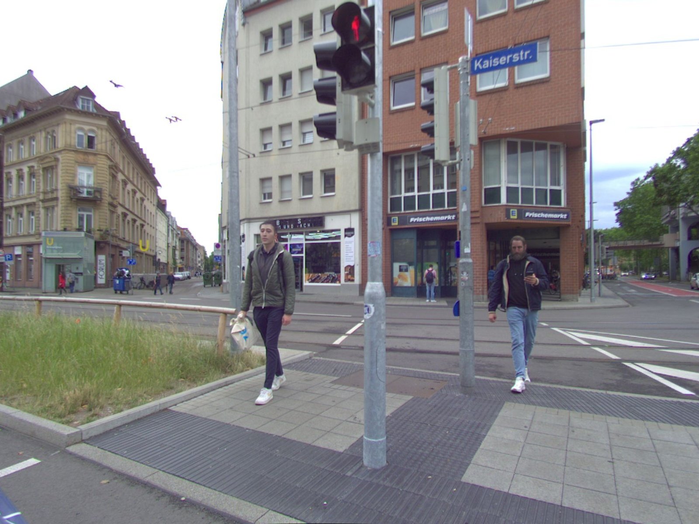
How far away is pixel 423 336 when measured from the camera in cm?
977

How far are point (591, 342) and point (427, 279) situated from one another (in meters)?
11.1

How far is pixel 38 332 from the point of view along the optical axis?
616cm

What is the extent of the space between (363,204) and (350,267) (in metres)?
3.35

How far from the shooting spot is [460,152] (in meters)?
5.21

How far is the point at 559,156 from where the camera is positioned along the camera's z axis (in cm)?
2209

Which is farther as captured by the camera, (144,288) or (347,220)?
(144,288)

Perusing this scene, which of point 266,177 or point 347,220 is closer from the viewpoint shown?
point 347,220

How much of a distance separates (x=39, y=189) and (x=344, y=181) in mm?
32062

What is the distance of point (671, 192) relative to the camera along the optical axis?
51.8 metres

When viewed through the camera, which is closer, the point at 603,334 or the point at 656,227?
the point at 603,334

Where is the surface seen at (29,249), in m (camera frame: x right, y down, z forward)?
(-29.96, -1.18, 39.02)

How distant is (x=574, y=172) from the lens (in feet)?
71.7

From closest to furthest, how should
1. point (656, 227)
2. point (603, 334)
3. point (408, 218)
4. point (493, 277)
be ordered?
point (493, 277), point (603, 334), point (408, 218), point (656, 227)

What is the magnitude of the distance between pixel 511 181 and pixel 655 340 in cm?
1256

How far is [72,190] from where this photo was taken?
120ft

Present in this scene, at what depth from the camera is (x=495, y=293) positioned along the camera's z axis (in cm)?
561

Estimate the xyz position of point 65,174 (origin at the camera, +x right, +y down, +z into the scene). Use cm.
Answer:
(-2479, -744, 3652)

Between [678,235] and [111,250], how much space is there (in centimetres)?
7472

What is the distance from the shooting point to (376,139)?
3093mm

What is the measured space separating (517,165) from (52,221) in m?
38.5

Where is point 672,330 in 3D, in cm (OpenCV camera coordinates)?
(776, 159, 1101)

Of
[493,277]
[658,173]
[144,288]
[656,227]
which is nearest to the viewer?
[493,277]
